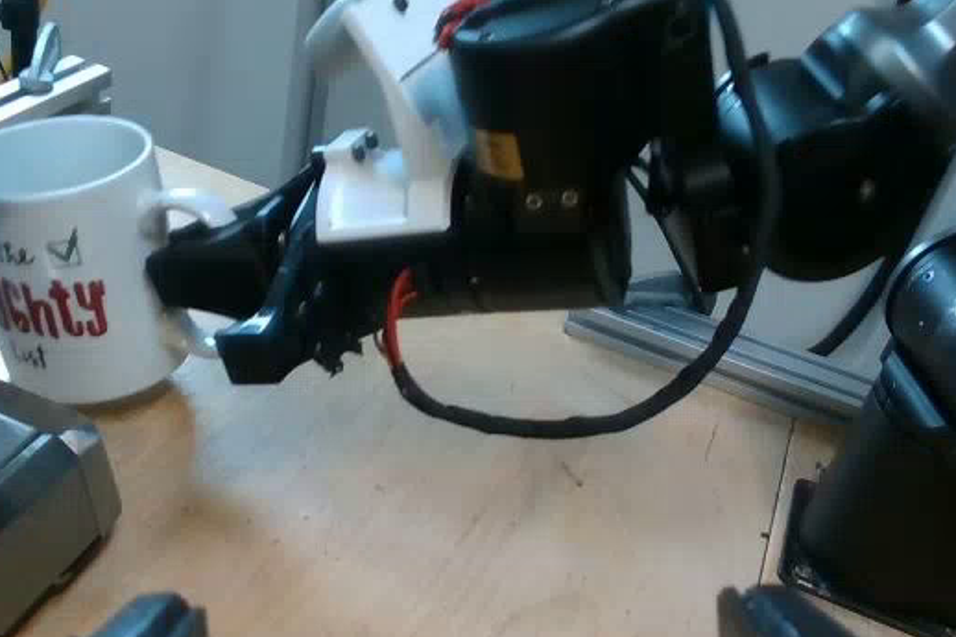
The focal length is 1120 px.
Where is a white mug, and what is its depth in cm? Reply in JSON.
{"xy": [59, 200], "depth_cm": 41.2}
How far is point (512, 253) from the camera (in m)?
0.364
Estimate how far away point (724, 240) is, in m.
0.350
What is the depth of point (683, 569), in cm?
49.0
